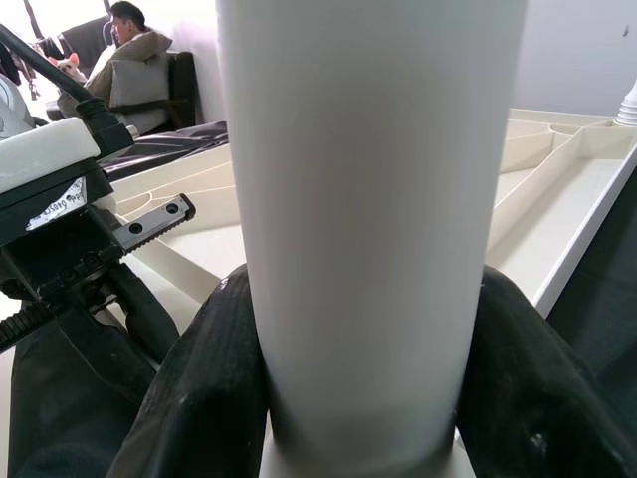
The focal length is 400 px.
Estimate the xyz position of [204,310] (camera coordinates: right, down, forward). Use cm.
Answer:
(-1.9, 1.3, 6.8)

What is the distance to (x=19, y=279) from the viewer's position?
140 millimetres

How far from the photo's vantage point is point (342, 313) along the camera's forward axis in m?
0.054

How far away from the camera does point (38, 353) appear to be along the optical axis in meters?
0.192

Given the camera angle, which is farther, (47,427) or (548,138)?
(548,138)

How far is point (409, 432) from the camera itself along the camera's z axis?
0.200ft

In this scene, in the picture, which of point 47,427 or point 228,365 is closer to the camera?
point 228,365

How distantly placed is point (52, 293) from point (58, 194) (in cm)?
4.0

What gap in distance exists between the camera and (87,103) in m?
0.138

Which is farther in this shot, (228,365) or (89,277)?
(89,277)

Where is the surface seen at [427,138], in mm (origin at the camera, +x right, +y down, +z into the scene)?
(14, -12, 52)

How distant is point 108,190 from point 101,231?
0.028 meters

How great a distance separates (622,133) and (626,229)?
0.146 metres

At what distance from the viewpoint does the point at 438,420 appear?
0.063 metres

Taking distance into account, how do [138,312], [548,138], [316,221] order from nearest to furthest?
[316,221] < [138,312] < [548,138]

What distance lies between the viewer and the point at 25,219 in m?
0.123

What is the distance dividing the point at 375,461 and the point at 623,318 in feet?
0.606

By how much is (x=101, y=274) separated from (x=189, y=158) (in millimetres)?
220

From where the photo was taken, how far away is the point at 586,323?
7.44 inches

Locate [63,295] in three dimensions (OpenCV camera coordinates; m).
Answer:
(-0.092, 0.023, 0.146)

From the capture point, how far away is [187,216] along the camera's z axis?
7.46 inches

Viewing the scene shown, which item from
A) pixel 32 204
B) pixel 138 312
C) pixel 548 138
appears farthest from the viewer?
pixel 548 138

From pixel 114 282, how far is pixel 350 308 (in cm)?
14.4
